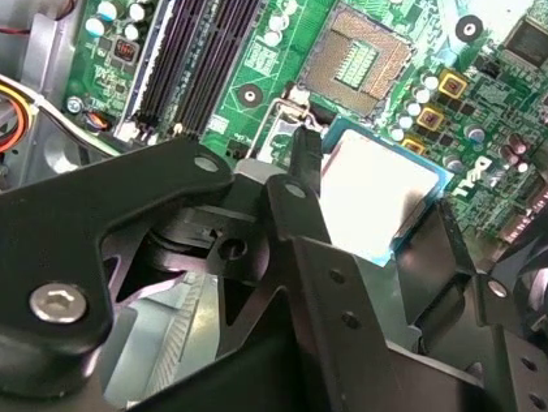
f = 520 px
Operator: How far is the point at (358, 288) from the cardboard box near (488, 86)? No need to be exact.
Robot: I don't see a cardboard box.
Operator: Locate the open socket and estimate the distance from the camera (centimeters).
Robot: (357, 59), 24 cm
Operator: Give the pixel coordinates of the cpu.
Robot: (376, 189)
